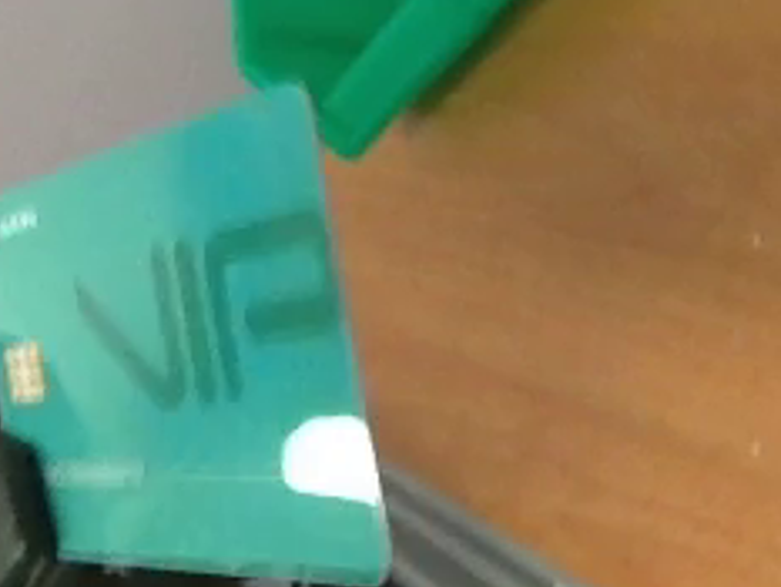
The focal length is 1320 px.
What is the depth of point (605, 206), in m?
0.46
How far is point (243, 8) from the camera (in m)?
0.58
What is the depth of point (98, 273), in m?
0.17
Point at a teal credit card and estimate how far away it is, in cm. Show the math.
Pixel: (172, 353)
Edge pixels: (133, 143), (213, 572)
Size in the image = sqrt((213 - 133)^2 + (572 - 143)^2) = 436 px
Physical size: about 5.3 cm
Distance from the camera = focal length * physical size / size in the image = 1320 * 5.3 / 436 = 16.0 cm
